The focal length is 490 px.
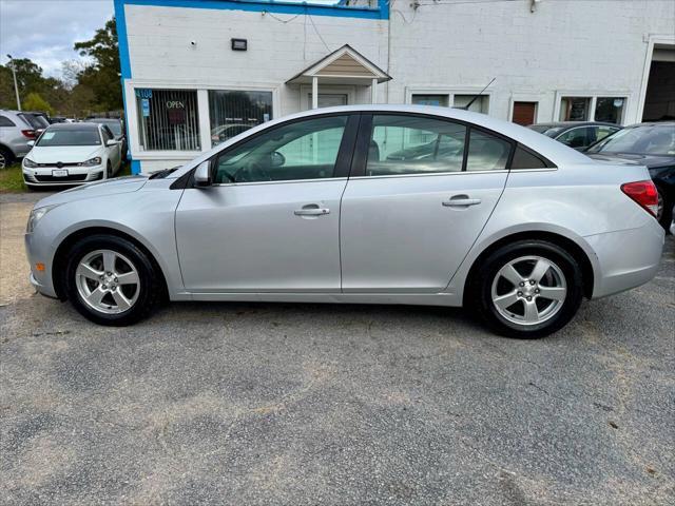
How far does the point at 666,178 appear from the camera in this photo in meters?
6.19

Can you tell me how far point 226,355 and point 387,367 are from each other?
3.53 feet

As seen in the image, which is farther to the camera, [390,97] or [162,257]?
[390,97]

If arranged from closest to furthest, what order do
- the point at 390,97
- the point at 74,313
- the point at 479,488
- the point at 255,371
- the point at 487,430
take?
the point at 479,488
the point at 487,430
the point at 255,371
the point at 74,313
the point at 390,97

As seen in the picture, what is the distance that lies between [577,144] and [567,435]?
28.4 ft

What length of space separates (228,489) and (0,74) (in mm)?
62034

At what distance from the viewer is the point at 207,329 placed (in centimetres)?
371

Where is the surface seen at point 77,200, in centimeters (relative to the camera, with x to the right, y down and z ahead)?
(-192, -38, 363)

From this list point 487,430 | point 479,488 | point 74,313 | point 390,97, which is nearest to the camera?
point 479,488

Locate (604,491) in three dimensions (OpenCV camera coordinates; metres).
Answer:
(1.14, 1.02, 2.10)

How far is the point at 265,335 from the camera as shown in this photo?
3596mm

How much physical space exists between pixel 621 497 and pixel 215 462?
1.77 metres

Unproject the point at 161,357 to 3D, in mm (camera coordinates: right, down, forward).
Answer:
(-1166, 697, 3275)

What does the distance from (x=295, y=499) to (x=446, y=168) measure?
7.52ft

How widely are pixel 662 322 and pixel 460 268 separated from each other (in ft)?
6.02

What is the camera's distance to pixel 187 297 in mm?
3645

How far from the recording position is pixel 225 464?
89.0 inches

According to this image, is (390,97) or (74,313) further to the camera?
(390,97)

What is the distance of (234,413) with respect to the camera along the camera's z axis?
2.65 meters

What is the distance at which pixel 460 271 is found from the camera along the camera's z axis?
11.2 ft

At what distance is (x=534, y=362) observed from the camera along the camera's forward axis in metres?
3.21

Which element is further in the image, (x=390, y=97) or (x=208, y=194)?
(x=390, y=97)

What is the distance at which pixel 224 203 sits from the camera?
3.44 meters
